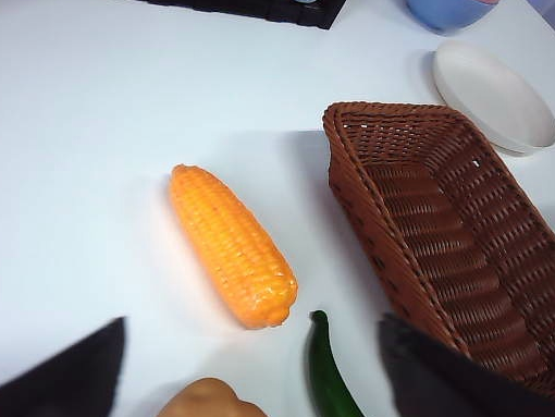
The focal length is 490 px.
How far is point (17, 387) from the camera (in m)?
0.092
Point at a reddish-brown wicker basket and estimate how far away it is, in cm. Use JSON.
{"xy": [469, 261], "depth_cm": 45.0}
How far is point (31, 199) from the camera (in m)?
0.343
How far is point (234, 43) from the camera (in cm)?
54.2
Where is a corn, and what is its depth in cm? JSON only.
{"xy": [251, 276], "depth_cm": 31.8}
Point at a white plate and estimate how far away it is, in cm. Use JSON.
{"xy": [477, 85], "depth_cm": 71.0}
